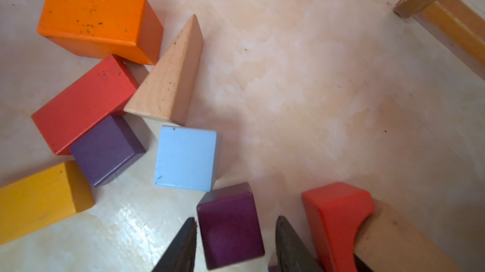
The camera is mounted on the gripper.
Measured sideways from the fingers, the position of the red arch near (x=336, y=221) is 2.0 in to the right.
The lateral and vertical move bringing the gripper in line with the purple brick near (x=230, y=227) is 0.1 in to the left and 0.0 in up.
